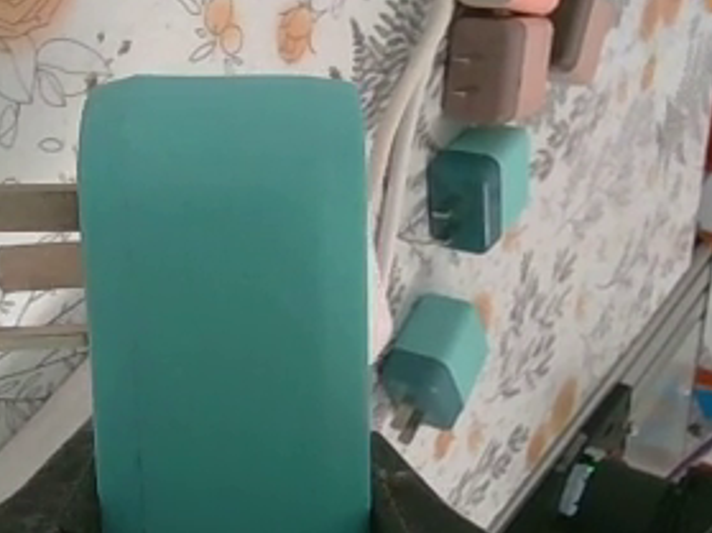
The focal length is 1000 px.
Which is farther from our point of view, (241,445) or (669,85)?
(669,85)

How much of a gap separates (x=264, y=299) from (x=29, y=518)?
33 mm

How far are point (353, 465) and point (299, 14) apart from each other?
0.786ft

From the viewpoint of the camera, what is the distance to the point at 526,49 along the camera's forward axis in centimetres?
41.1

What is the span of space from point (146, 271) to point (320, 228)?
0.019 metres

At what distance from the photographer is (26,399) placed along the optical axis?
258mm

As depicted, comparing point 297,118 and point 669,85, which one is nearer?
point 297,118

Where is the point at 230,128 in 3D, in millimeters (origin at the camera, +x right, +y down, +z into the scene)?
(-13, -15, 106)

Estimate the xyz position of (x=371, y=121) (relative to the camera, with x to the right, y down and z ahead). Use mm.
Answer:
(5, -54, 378)

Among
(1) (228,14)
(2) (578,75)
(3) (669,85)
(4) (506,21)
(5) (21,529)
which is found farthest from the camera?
(3) (669,85)

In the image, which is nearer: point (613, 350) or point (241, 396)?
point (241, 396)

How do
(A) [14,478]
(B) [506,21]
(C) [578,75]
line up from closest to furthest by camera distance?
(A) [14,478] → (B) [506,21] → (C) [578,75]

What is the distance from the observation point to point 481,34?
1.331ft

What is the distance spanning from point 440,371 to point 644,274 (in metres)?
0.367

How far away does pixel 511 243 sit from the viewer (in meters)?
0.520

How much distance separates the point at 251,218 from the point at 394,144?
286mm

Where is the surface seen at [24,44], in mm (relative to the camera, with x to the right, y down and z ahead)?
(-79, -53, 233)

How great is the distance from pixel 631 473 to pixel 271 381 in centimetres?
61.2

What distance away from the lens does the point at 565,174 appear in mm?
561

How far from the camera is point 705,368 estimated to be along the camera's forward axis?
3.176ft

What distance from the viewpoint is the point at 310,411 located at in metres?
0.108

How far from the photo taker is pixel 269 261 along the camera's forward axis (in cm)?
10.6

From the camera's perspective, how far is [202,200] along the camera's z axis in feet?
0.344
